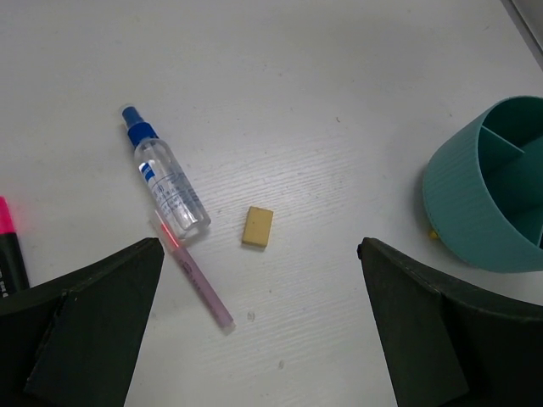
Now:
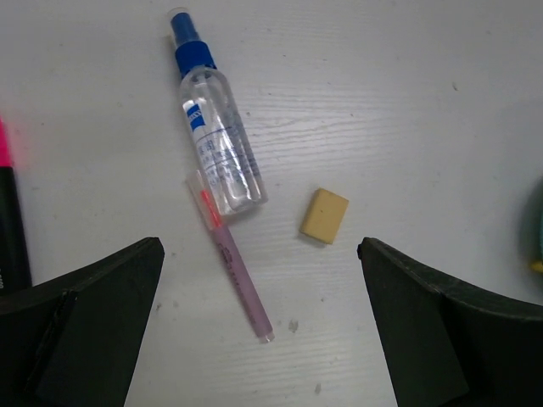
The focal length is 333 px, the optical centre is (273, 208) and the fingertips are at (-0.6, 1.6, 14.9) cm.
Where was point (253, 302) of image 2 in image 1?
[214, 301]
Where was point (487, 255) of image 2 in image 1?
[394, 235]
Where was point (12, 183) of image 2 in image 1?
[16, 244]
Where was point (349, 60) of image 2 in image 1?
[256, 117]
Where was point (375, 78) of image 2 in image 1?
[278, 125]
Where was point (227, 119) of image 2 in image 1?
[171, 169]
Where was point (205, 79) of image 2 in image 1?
[151, 146]
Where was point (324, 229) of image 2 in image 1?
[259, 235]
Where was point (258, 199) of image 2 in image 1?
[202, 220]
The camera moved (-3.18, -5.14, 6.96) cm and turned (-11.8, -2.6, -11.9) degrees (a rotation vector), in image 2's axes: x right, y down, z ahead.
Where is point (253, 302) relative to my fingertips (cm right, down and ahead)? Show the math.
Same point in image 1: (214, 301)
Lens distortion: small
Corrected for the turn = (214, 301) rotated by (11.8, 2.6, 11.9) degrees = (221, 218)
Shift in y = 218 - 302 = -84 px
Pixels from centre = 218 - 208 = 10 px
Depth = (focal length * move down - pixels from centre * move ahead) / shift = (333 * (-5.14) - 10 * 6.96) / (-84) = (-1711.62 - 69.6) / (-84) = -1781.22 / (-84) = 21.2 cm
Right of the camera = (x - centre x) * depth / focal length = (253 - 273) * 21.2 / 333 = -1.3 cm
Down from the camera = (y - centre y) * depth / focal length = (302 - 208) * 21.2 / 333 = 6.0 cm
From the fingertips = (right, down, depth) - fingertips = (-1.3, 6.0, 21.2) - (-0.6, 1.6, 14.9) = (-0.7, 4.4, 6.3) cm
Is that point where the fingertips would close? no
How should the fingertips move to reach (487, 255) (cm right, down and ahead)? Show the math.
Same point in image 1: (394, 235)
Lens distortion: small
Corrected for the turn = (394, 235) rotated by (11.8, 2.6, 11.9) degrees = (410, 193)
Shift in x = 410 - 487 = -77 px
Pixels from centre = 410 - 273 = 137 px
Depth = (focal length * move right - pixels from centre * move ahead) / shift = (333 * (-3.18) - 137 * 6.96) / (-77) = (-1058.94 - 953.52) / (-77) = -2012.46 / (-77) = 26.1 cm
Right of the camera: about 16.9 cm
Down from the camera: about 3.8 cm
From the fingertips = (right, down, depth) - fingertips = (16.9, 3.8, 26.1) - (-0.6, 1.6, 14.9) = (17.5, 2.2, 11.2) cm
Is that point where the fingertips would close? no
